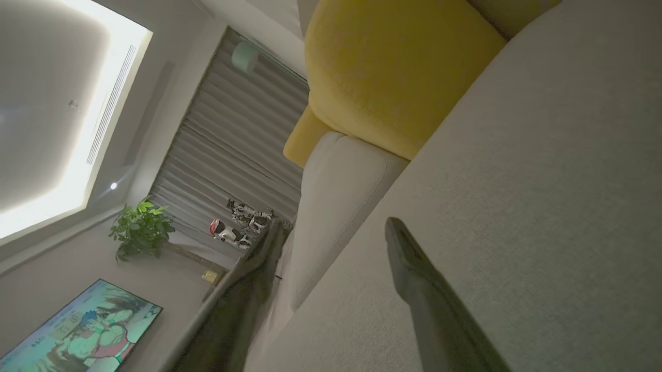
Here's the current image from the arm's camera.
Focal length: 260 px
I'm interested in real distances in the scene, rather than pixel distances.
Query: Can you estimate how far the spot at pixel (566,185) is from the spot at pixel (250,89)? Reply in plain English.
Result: The distance is about 3.91 m.
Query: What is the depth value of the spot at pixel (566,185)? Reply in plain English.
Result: Depth: 0.18 m.
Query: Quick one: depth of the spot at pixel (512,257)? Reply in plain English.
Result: Somewhere near 0.19 m.
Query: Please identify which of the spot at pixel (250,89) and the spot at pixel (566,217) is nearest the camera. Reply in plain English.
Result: Looks like the spot at pixel (566,217).
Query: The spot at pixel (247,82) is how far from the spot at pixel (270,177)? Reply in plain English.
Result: Estimated: 1.34 m.
